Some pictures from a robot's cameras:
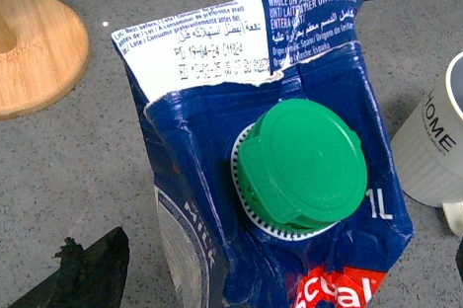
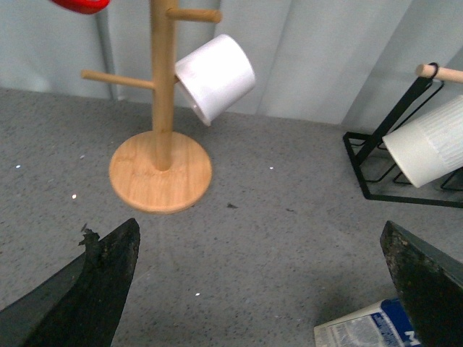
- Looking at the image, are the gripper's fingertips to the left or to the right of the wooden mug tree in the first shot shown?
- right
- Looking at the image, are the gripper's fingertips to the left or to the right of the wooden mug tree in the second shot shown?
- right
